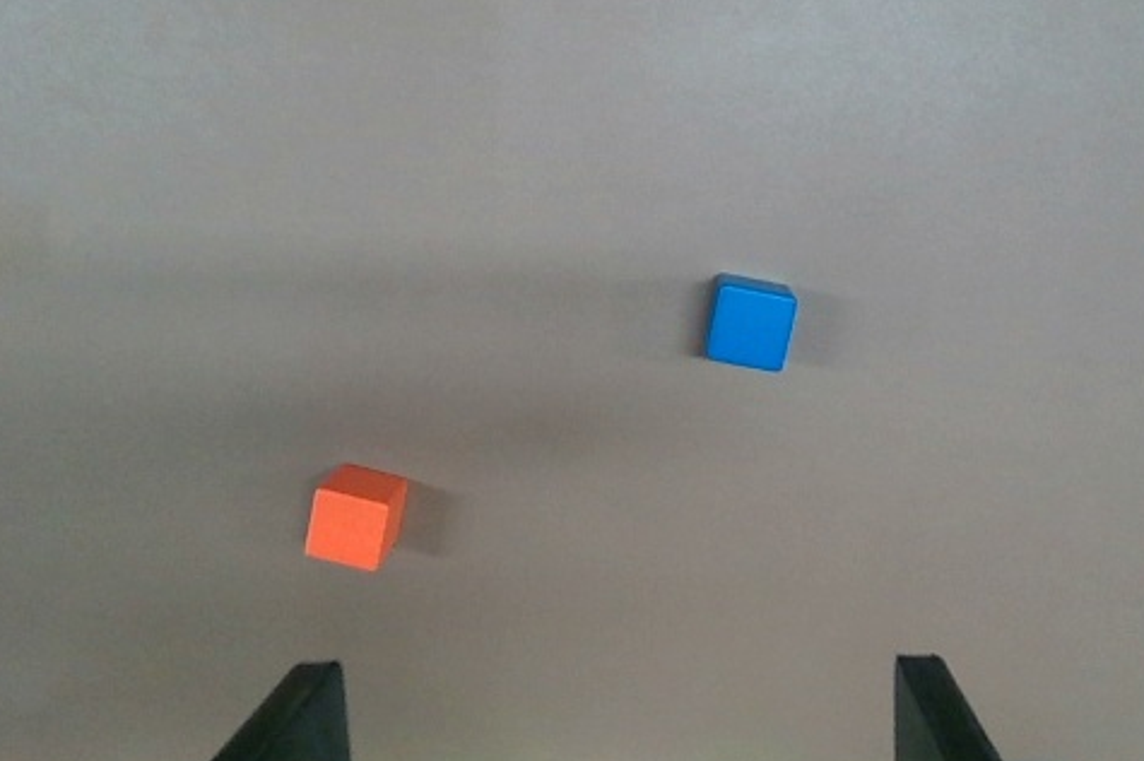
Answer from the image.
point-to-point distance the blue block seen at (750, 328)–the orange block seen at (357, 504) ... 283mm
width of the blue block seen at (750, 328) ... 50mm
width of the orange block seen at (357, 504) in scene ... 58mm
